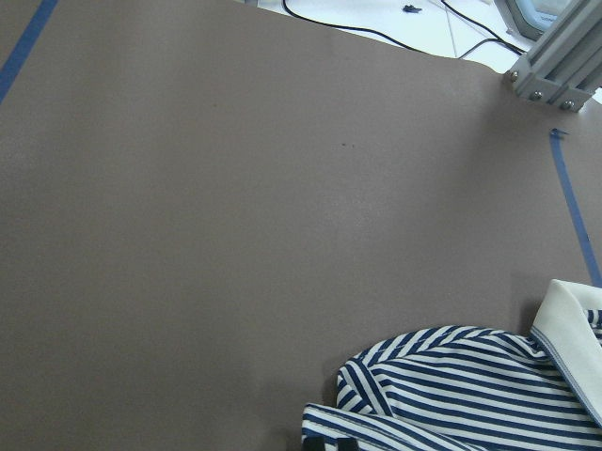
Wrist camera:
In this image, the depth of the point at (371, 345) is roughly 0.237 metres.
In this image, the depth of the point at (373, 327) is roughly 0.242 metres.
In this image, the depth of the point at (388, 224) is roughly 0.279 metres.
